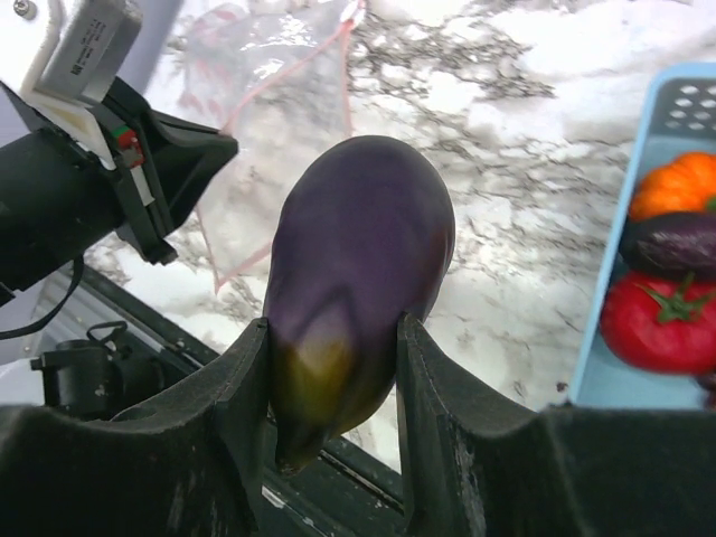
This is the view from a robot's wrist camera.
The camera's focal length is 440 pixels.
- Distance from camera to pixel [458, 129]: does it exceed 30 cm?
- Yes.
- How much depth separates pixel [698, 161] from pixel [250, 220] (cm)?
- 22.8 cm.
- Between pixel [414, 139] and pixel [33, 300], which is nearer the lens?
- Pixel [414, 139].
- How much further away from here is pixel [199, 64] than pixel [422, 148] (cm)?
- 15.8 cm.
